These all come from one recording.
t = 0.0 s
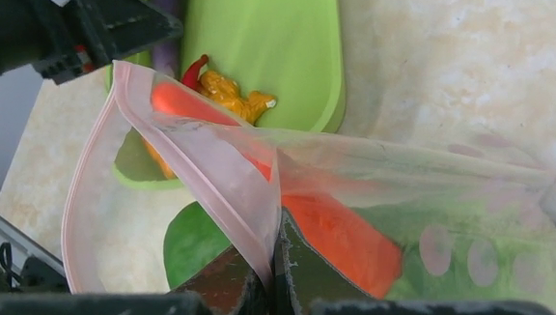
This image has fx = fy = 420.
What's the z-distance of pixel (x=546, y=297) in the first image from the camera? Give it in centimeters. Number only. 30.7
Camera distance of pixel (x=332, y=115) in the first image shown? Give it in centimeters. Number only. 36.3
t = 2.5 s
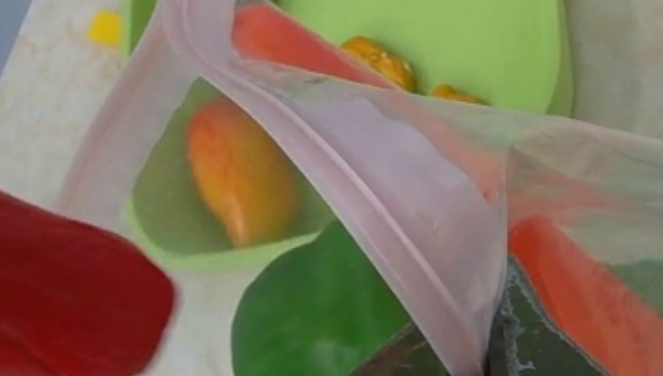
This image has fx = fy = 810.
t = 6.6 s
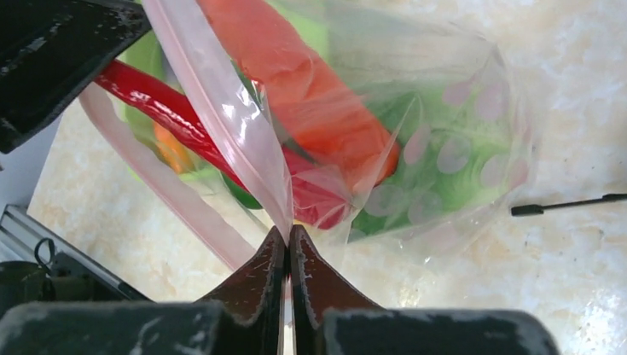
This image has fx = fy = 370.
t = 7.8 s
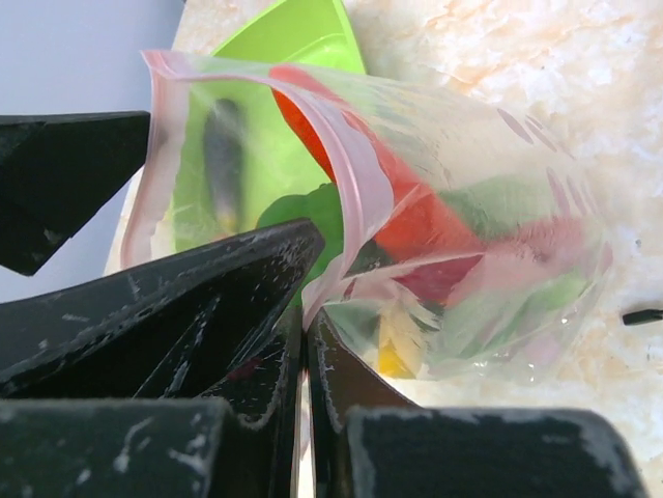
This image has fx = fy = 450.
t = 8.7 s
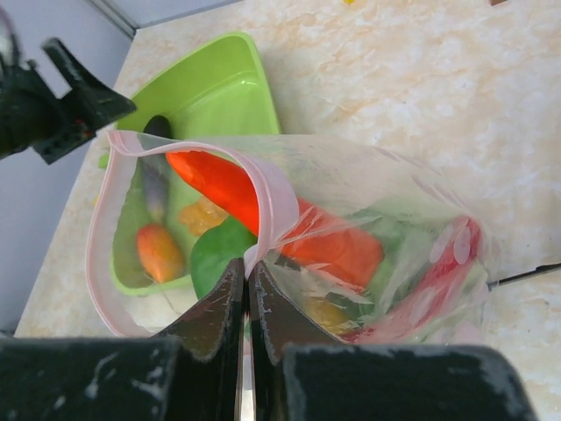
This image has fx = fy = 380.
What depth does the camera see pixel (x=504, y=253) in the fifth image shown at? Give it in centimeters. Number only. 36.6
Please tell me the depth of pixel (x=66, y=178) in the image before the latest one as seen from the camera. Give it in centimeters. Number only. 15.6
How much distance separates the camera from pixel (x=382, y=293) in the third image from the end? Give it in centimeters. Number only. 35.7
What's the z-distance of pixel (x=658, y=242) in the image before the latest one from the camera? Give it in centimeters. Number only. 33.5
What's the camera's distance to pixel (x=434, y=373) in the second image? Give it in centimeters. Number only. 9.2
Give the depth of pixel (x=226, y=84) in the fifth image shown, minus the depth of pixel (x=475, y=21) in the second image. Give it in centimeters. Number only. 15.0
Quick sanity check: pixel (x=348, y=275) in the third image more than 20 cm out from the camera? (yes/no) Yes.
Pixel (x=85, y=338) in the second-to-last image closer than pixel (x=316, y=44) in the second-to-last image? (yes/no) Yes.
